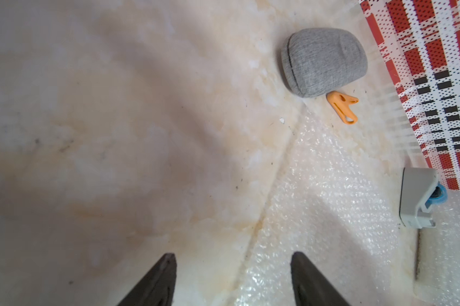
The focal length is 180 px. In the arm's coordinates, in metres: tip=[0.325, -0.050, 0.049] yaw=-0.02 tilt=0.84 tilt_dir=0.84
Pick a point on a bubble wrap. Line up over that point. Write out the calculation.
Bubble wrap: at (329, 218)
Where the gripper would land: (199, 244)
Gap right in the image ≈ 0.169 m
Gap up in the image ≈ 0.000 m
Image right, in the arm's axes = (cos(yaw), sin(yaw)) = (cos(-0.02), sin(-0.02)) = (1.000, -0.020)
Image up, in the arm's axes = (-sin(yaw), cos(yaw)) = (0.020, 1.000)
Move = gap right × image right + gap up × image up = 0.169 × (1.000, -0.020) + 0.000 × (0.020, 1.000) = (0.169, -0.003) m
Target = tip + move = (0.325, -0.050) + (0.169, -0.003) = (0.494, -0.053) m
Length of the move = √(0.169² + (-0.003)²) = 0.169 m
Already lined up (within 0.02 m)? 0.169 ≥ 0.02, so no
